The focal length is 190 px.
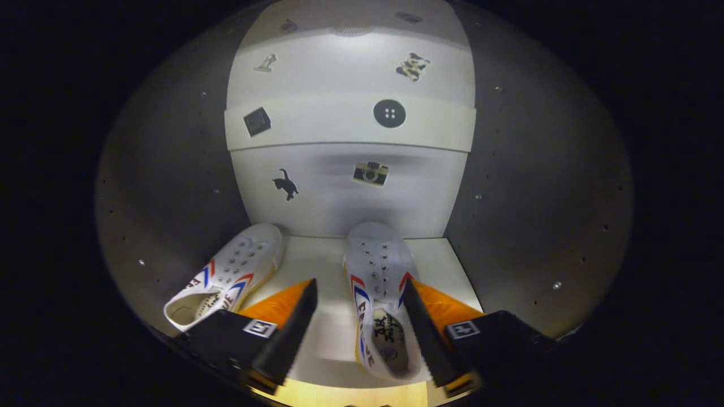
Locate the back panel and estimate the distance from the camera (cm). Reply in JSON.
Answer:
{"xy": [350, 186], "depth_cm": 24.8}

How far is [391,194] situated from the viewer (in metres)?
0.256

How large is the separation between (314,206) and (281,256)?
97 millimetres

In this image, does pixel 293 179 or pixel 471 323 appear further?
pixel 293 179

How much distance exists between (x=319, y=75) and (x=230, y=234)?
284mm

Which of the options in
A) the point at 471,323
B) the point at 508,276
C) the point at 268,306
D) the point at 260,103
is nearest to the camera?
the point at 471,323

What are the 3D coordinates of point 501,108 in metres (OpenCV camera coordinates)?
(0.150, -0.132, 0.134)

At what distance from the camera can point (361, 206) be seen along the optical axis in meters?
0.266

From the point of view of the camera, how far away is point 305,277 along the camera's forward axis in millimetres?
211

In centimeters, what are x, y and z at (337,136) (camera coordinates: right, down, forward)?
(-3.6, -10.5, 20.9)

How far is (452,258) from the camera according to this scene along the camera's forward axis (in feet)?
0.825

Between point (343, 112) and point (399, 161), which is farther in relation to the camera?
point (399, 161)

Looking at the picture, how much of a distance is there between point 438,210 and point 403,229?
0.221 ft

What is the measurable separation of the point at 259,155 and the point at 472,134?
11.59 inches

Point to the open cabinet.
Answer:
[169, 186]

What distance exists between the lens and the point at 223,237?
0.208 metres

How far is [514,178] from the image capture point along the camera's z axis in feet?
0.461

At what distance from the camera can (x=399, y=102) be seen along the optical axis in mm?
184

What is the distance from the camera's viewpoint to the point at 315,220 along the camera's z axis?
28.0cm
